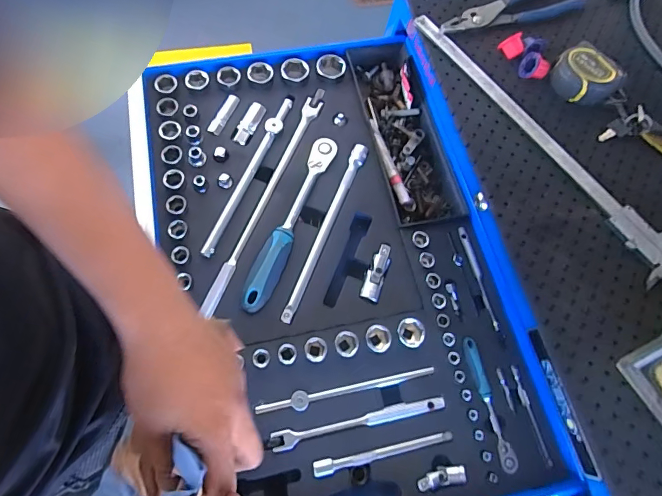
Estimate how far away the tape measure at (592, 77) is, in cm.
50.3
